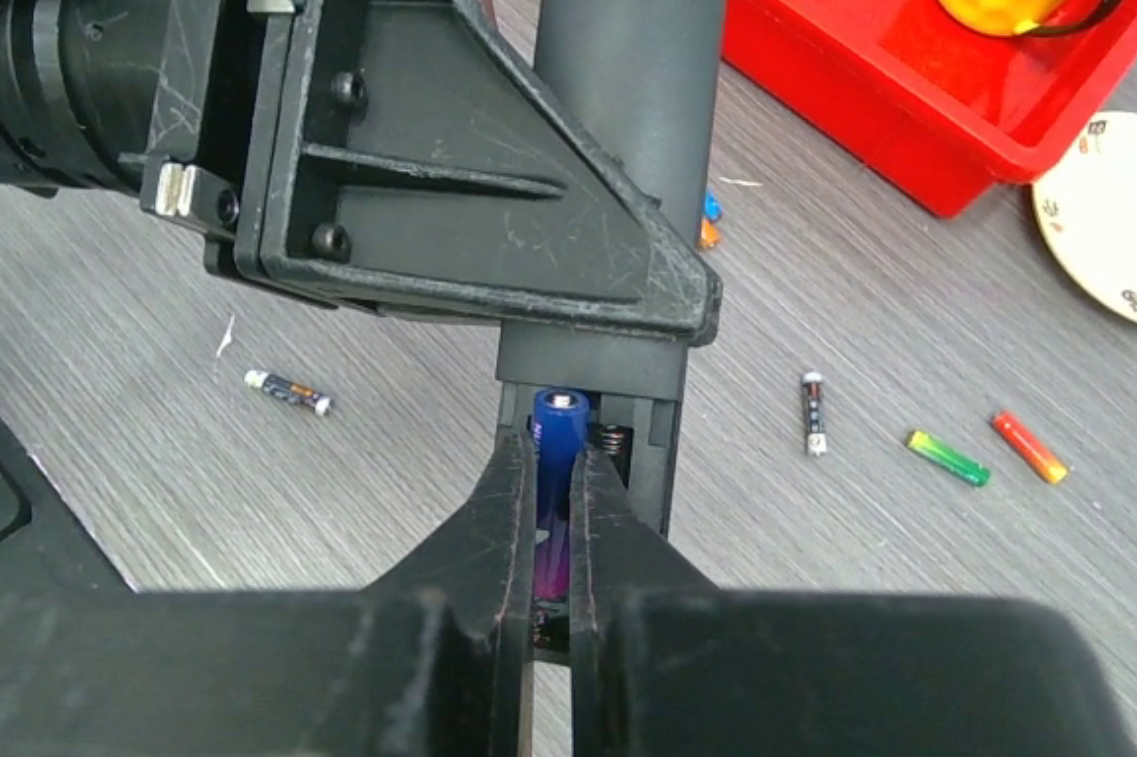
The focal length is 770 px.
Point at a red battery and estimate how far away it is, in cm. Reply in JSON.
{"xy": [1027, 448], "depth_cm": 39.6}
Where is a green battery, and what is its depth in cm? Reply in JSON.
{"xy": [944, 460], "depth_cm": 38.8}
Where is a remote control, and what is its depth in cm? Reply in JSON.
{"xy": [625, 73], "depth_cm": 15.1}
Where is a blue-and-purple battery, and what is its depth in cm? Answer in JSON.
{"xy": [560, 428], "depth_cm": 13.9}
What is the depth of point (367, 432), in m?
0.370
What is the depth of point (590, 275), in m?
0.144
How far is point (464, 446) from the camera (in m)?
0.373
